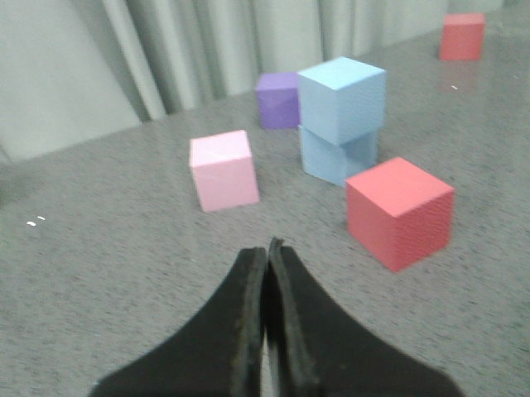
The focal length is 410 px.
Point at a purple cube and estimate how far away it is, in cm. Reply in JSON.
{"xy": [277, 88], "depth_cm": 54.2}
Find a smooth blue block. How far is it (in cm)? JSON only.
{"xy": [341, 91], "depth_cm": 36.3}
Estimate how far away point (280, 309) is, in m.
0.09
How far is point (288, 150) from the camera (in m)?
0.52
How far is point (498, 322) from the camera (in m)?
0.29
